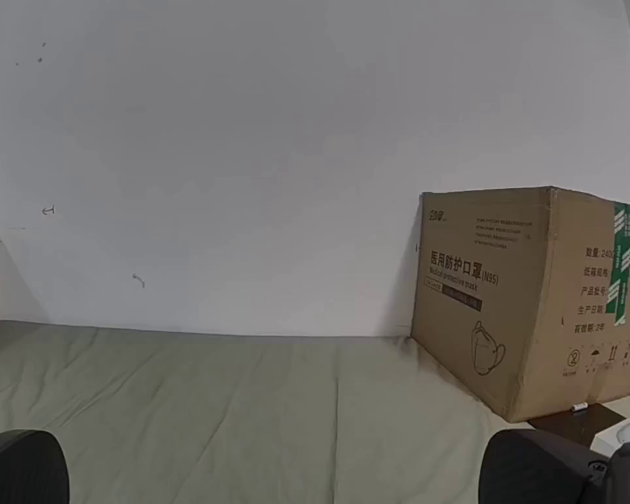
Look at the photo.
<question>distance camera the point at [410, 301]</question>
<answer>127.1cm</answer>
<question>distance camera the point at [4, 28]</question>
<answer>88.2cm</answer>
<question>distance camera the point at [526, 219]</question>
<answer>71.6cm</answer>
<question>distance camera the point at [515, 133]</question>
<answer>122.3cm</answer>
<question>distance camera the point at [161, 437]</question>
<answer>56.1cm</answer>
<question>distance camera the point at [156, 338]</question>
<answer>103.1cm</answer>
